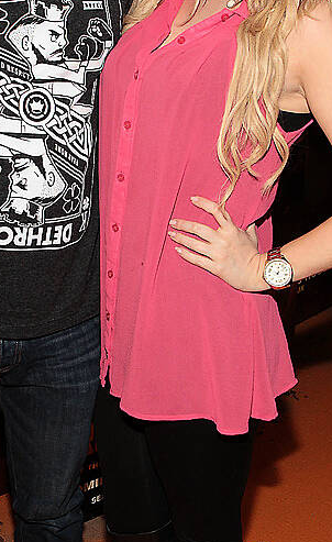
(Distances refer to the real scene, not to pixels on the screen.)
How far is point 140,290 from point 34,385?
0.30 metres

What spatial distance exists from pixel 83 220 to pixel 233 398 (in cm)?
41

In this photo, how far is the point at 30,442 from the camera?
6.42 ft

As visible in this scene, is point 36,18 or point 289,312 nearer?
point 36,18

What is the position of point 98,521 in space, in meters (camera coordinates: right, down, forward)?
(-0.19, 0.71, 2.96)

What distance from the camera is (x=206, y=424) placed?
5.81 feet

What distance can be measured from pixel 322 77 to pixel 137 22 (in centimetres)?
38

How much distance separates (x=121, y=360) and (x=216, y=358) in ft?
0.57

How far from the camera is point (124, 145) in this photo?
1.74 metres

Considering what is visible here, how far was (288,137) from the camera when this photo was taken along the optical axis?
68.5 inches

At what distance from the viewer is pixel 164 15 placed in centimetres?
179

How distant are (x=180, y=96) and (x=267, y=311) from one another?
1.39 feet

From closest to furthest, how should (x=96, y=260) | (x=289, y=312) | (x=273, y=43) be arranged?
(x=273, y=43)
(x=96, y=260)
(x=289, y=312)

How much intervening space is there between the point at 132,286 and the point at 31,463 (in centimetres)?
43

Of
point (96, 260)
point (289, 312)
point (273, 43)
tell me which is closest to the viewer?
point (273, 43)

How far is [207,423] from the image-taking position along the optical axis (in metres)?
1.77

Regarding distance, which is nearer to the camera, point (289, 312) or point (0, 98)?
point (0, 98)

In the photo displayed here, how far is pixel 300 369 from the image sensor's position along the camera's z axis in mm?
4017

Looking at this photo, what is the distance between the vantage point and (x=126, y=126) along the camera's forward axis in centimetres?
173

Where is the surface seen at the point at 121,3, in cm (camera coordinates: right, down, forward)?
(-8, -49, 188)

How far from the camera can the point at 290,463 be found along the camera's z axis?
10.8ft

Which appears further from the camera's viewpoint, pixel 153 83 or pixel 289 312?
pixel 289 312

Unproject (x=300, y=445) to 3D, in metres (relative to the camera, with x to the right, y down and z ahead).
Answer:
(0.44, 0.57, 3.41)
